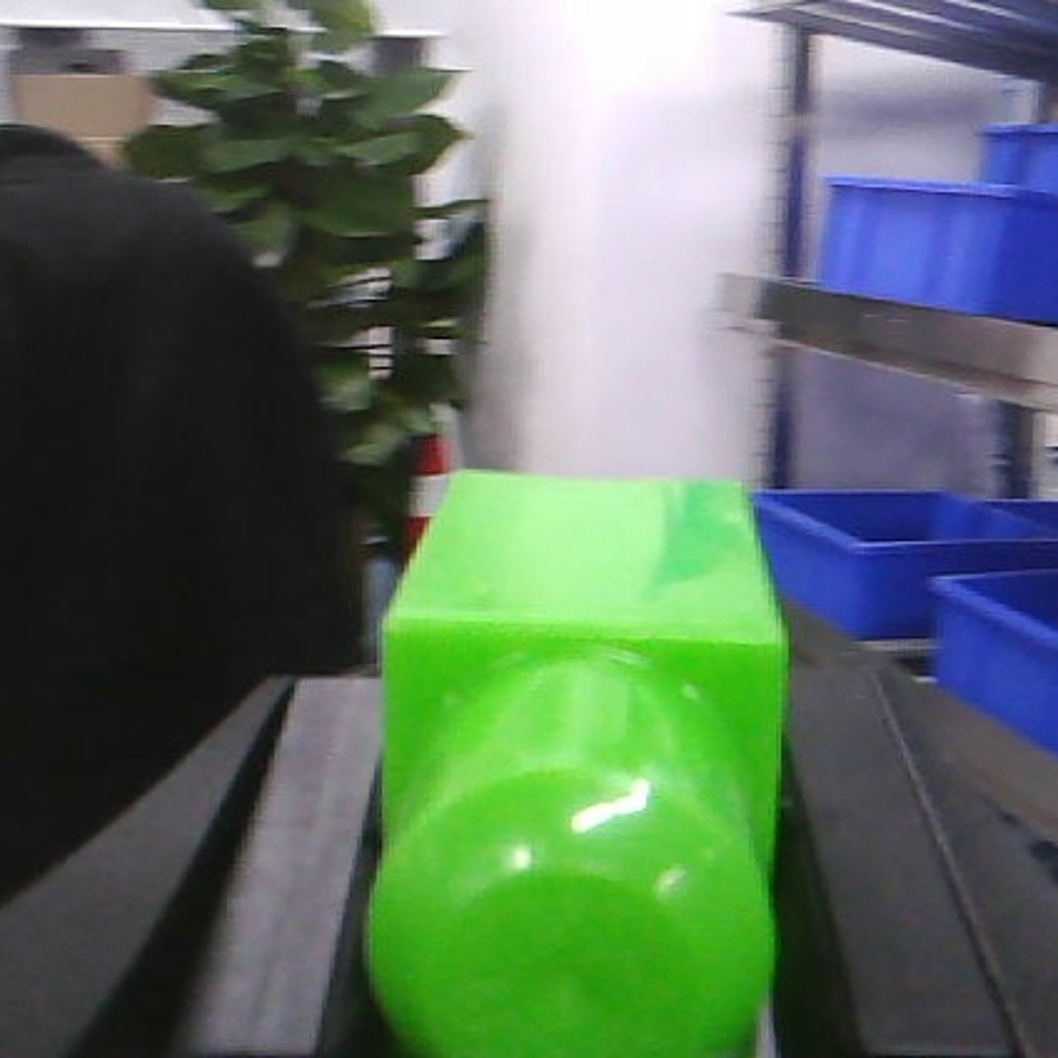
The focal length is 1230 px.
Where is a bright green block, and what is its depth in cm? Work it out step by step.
Location: (575, 595)
Endpoints: (383, 760), (779, 779)
Size in the image = √((779 − 383)² + (779 − 760)²) = 396 px
True size ≈ 2.8 cm
Distance = focal length × true size / size in the image = 1230 × 2.8 / 396 = 8.7 cm
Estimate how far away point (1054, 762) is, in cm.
158.3
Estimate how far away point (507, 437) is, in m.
2.533
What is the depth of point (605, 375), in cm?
218.9
